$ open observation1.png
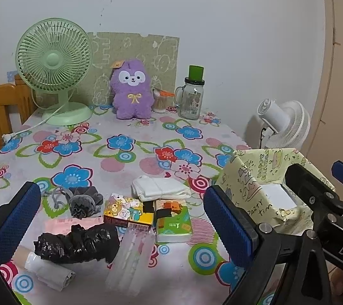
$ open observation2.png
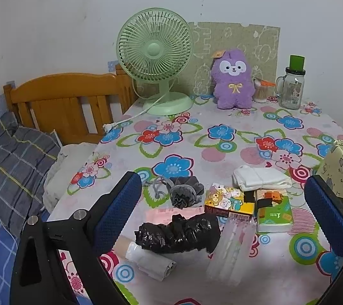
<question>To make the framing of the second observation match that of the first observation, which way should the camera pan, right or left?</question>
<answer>Right.</answer>
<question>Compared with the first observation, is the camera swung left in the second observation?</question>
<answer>Yes.</answer>
